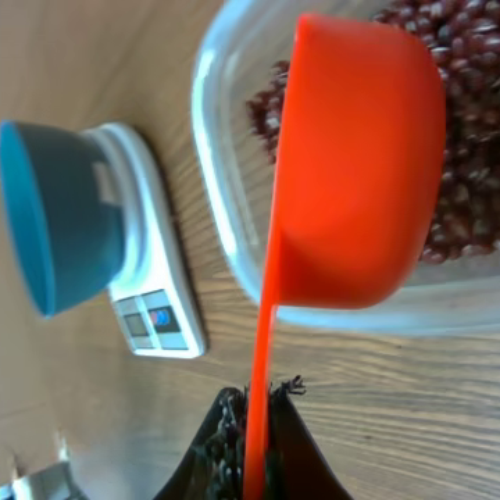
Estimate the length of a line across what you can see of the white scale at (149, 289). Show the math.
Physical size: about 21.1 cm
Opposite edges: (105, 125), (167, 356)
Size in pixels = sqrt((167 - 105)^2 + (356 - 125)^2) = 239 px
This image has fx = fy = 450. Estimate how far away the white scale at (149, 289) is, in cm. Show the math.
Distance from the camera = focal length * physical size / size in pixels = 450 * 21.1 / 239 = 39.7 cm
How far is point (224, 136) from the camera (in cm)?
18.2
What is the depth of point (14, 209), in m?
0.438
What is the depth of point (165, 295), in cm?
37.2
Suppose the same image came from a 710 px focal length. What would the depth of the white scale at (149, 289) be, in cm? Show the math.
Distance from the camera = focal length * physical size / size in pixels = 710 * 21.1 / 239 = 62.7 cm
